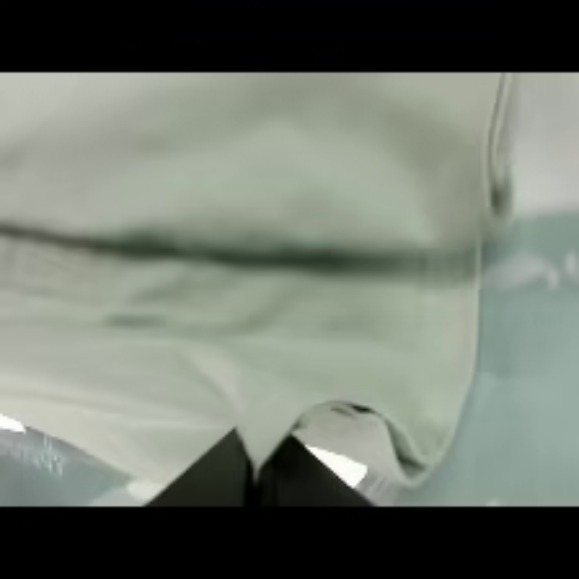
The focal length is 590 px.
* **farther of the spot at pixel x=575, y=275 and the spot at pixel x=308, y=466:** the spot at pixel x=575, y=275
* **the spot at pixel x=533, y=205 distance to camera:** 8 inches
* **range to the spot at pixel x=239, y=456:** 6 inches
